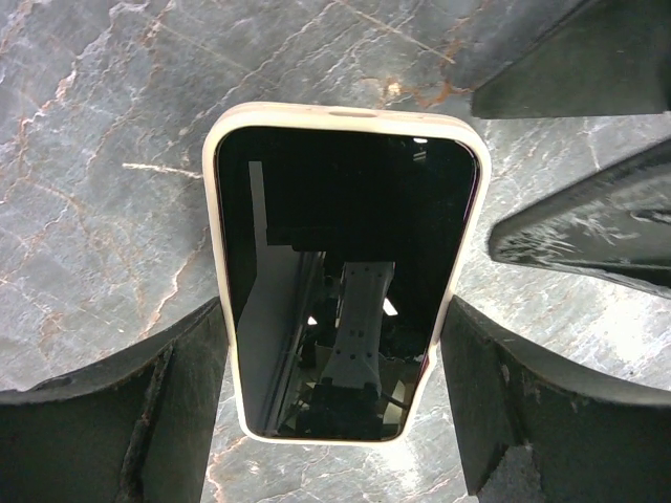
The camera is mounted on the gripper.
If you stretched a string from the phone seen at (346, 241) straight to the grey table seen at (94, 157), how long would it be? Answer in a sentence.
Taking depth into account, the phone seen at (346, 241) and the grey table seen at (94, 157) are 11.4 centimetres apart.

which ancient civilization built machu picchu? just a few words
the inca

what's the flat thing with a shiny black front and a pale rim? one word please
phone

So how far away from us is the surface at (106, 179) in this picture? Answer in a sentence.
The range from the camera to the surface at (106, 179) is 16.7 centimetres.

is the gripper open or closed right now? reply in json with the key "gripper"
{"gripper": "open"}

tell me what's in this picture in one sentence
a phone with a dark, reflective screen lies on a grey marbled surface, with black gripper fingers around it.

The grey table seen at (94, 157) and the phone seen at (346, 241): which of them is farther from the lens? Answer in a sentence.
Looking at the grey table seen at (94, 157) and the phone seen at (346, 241), the one further back is the grey table.

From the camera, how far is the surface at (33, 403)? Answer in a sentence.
From the viewpoint of this photo, the surface at (33, 403) is 5.3 centimetres away.

